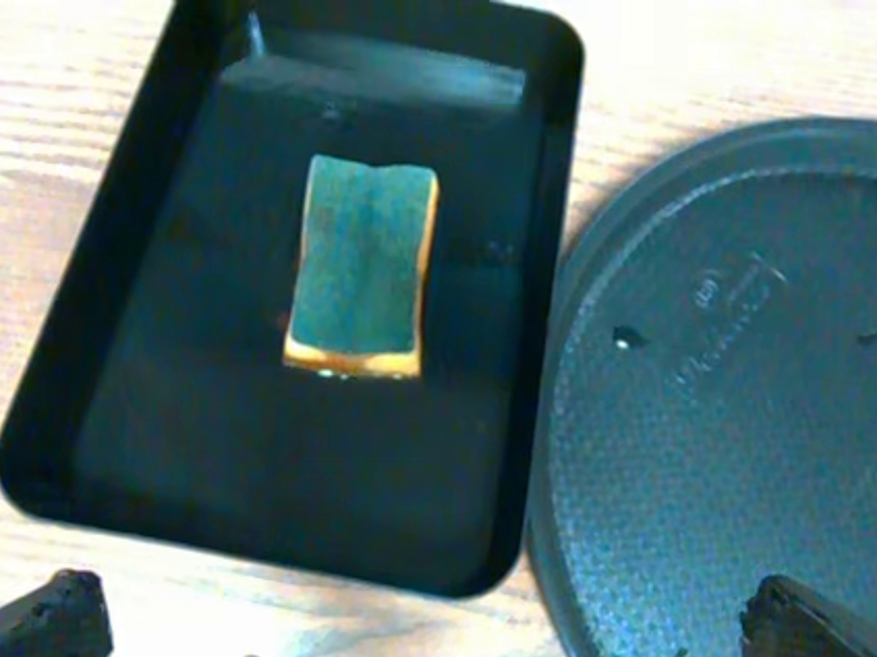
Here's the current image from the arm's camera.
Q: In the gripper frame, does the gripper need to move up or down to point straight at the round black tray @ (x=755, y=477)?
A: You'd move down.
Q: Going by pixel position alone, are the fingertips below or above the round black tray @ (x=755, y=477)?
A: In the 2D image, the fingertips are below the round black tray @ (x=755, y=477).
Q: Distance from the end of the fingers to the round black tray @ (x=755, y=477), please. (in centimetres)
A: Estimated at 24.6 cm.
